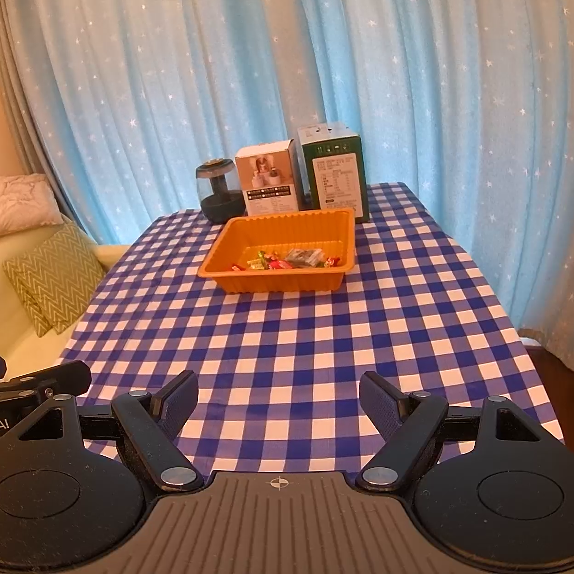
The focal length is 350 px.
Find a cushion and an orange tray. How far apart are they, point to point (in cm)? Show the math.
Cushion: pixel (15, 203), depth ≈ 122.5 cm
Orange tray: pixel (326, 230), depth ≈ 71.2 cm
Offset in the image plane ≈ 135.3 cm
Depth offset = 122.5 − 71.2 = 51.3 cm
Total distance = √(offset in the image plane² + depth offset²) = √(135.3² + 51.3²) = 144.7 cm
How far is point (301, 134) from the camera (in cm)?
79.0
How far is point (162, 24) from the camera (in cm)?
85.8
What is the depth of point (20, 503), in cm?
3.9
